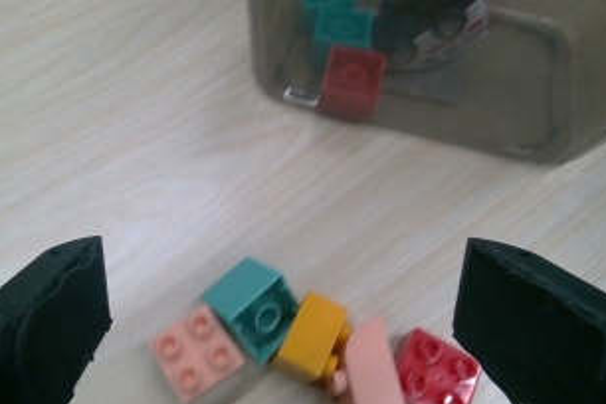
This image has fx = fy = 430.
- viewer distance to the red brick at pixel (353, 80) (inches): 9
